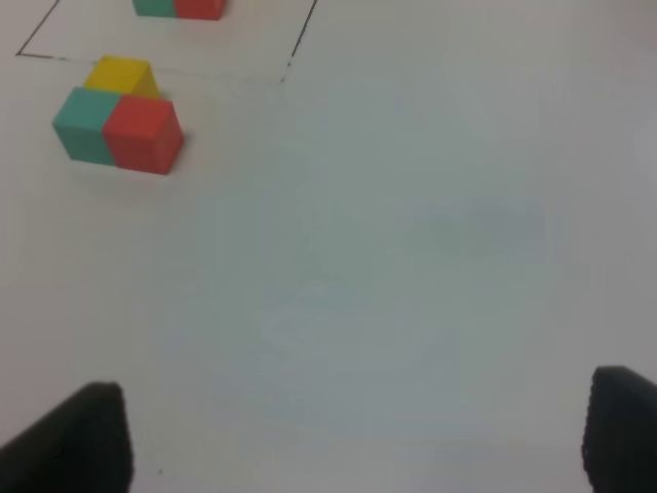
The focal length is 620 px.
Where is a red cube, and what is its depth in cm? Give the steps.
Pixel: (142, 133)
Opposite edges: (103, 129), (183, 139)
Apparent size = √((183 − 103)² + (139 − 129)²) = 81 px
Real size ≈ 6.0 cm
Distance from the camera = focal length × real size ÷ apparent size = 620 × 6.0 ÷ 81 = 45.9 cm
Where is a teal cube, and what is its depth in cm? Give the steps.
Pixel: (78, 123)
Opposite edges: (82, 160), (88, 89)
Apparent size = √((88 − 82)² + (160 − 89)²) = 71 px
Real size ≈ 5.1 cm
Distance from the camera = focal length × real size ÷ apparent size = 620 × 5.1 ÷ 71 = 44.5 cm
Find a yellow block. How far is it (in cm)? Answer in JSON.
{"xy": [126, 76], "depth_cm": 46.8}
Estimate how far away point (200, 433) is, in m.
0.341
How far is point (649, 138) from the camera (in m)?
0.470
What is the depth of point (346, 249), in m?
0.415
